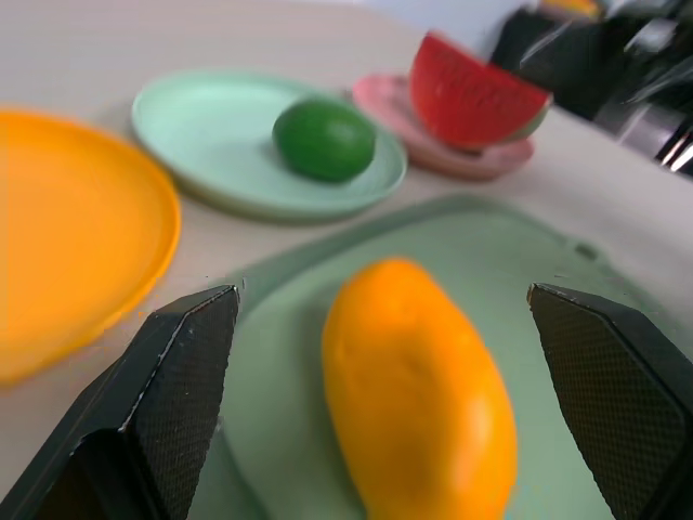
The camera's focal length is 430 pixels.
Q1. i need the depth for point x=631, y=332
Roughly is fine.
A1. approximately 7 centimeters

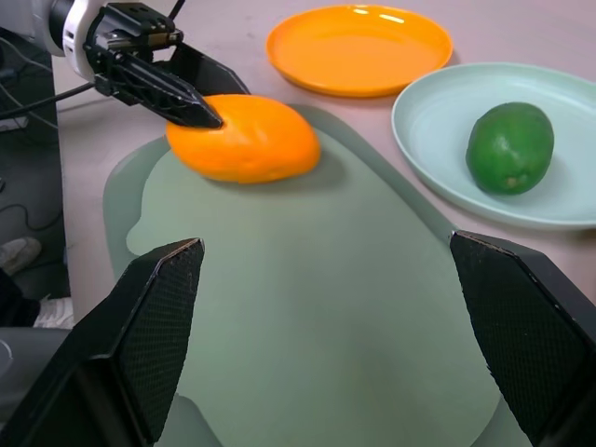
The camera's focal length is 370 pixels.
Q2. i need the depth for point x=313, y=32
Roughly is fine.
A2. approximately 44 centimeters

